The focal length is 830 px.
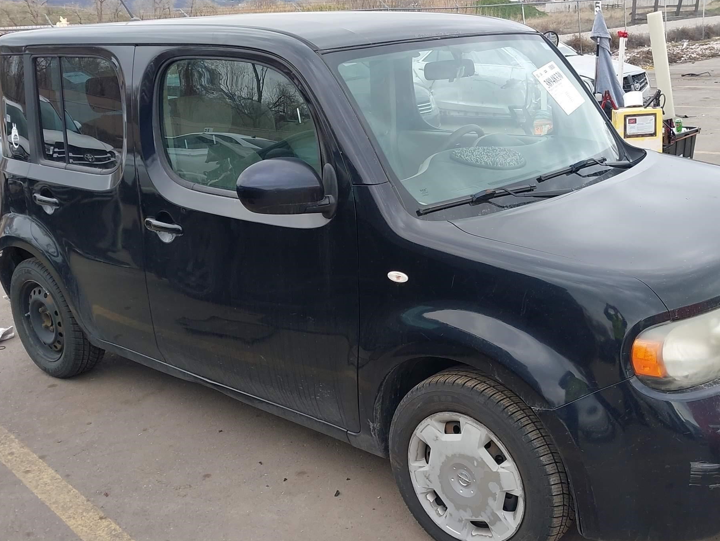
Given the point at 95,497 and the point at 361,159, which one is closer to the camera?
the point at 361,159

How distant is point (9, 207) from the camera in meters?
4.80

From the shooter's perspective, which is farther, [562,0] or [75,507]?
[562,0]

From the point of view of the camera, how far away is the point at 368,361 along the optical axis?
10.1ft

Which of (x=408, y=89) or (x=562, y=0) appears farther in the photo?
(x=562, y=0)

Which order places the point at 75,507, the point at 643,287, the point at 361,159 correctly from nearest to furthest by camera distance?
the point at 643,287
the point at 361,159
the point at 75,507

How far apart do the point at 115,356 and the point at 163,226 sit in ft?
6.25

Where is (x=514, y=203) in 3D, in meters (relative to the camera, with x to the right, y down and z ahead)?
(0.56, -0.24, 3.01)

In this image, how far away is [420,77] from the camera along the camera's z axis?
132 inches

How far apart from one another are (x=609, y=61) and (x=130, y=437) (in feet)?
21.8

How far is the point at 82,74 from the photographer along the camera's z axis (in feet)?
13.4

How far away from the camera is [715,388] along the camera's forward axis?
8.11ft

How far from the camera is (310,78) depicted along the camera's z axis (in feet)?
10.1

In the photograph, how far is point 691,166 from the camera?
141 inches

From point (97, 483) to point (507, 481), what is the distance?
2024 millimetres

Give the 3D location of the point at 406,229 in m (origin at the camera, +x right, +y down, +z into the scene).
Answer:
(0.16, -0.14, 2.87)

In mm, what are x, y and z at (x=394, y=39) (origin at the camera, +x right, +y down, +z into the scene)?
(143, -927, 3357)

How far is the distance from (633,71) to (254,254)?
10.6 metres

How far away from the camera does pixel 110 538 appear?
3.41 metres

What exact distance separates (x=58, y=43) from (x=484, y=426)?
2873 mm

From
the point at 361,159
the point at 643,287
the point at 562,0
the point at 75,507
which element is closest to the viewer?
the point at 643,287

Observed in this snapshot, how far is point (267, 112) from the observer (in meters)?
3.32

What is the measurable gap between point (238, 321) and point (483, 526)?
4.31ft
